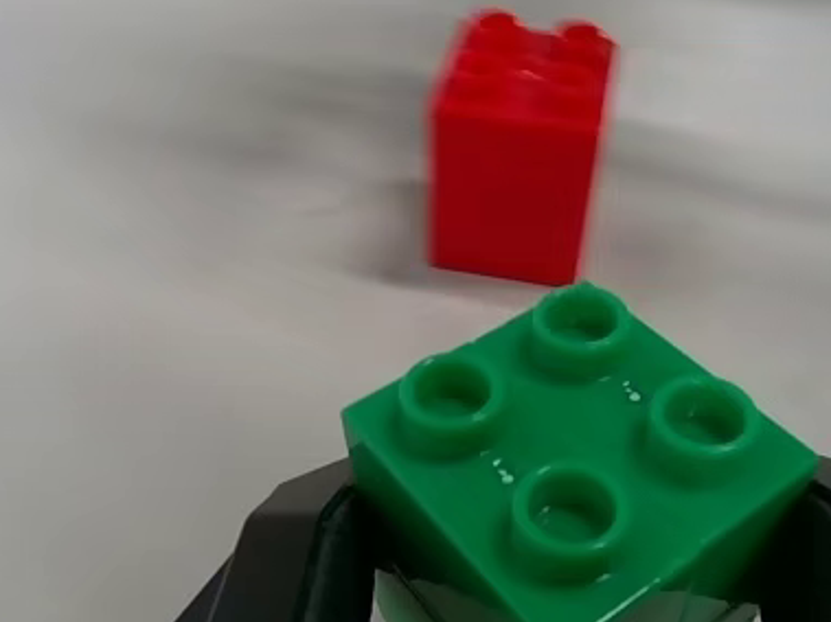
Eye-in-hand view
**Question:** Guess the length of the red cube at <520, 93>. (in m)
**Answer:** 0.046 meters or so.

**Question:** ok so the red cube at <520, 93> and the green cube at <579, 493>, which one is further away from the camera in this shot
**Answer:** The red cube is farther.

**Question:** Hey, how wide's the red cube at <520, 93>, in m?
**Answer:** Approximately 0.029 meters.

